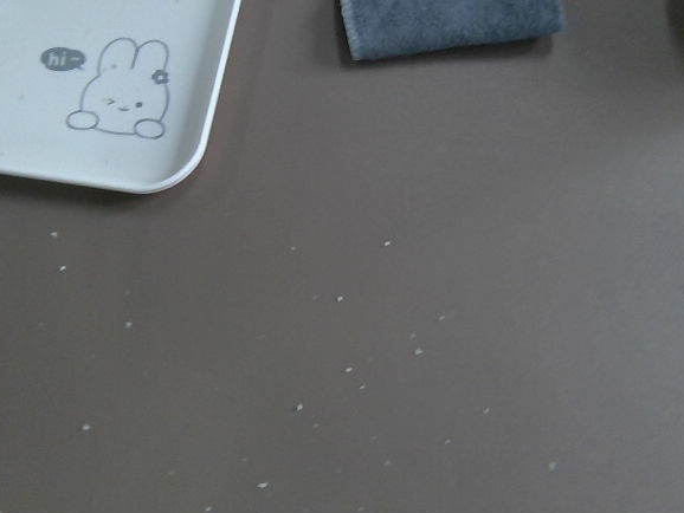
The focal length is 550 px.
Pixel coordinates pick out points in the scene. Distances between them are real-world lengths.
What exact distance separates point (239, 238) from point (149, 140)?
0.263ft

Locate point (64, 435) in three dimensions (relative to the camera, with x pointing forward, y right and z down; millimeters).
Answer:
(281, -143, 92)

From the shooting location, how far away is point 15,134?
1.041ft

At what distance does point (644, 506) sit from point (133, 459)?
0.251m

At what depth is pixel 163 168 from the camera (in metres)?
0.309

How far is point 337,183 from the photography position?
0.305 m

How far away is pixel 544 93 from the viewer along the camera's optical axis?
12.28 inches

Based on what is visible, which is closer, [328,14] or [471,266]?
[471,266]

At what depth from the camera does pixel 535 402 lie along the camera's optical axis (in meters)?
0.277

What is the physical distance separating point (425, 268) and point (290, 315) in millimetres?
76

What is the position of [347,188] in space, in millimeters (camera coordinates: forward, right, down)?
(304, 3, -38)

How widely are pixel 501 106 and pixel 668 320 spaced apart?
0.143 meters

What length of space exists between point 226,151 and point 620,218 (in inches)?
8.64

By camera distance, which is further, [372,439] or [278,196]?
[278,196]

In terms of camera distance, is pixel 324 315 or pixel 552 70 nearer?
pixel 324 315

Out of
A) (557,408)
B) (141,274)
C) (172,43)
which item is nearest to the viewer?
(557,408)

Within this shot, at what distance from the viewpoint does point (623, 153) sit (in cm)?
30.3

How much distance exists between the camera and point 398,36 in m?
0.310

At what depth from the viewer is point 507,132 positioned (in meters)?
0.308

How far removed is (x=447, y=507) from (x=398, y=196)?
0.523ft

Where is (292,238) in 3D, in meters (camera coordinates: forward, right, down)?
(0.299, -0.027, -0.010)

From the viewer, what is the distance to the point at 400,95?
0.316 metres

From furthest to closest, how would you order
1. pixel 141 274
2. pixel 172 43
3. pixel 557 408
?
1. pixel 172 43
2. pixel 141 274
3. pixel 557 408
